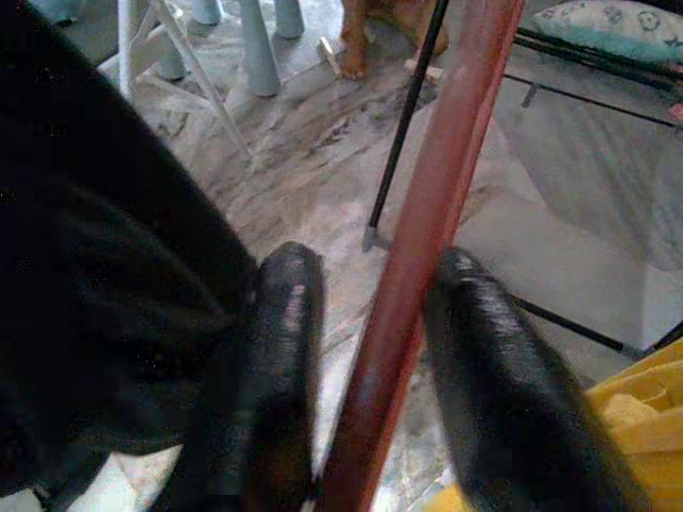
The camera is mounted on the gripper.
What depth would a depth sensor at the camera report for the surface at (517, 242)?

Estimated at 35.7 inches.

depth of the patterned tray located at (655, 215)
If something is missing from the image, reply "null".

null

Can you see whether the bar located at (427, 244) or the surface at (232, 81) is farther from the camera? If something is missing from the image, reply "null".

The surface at (232, 81) is farther.

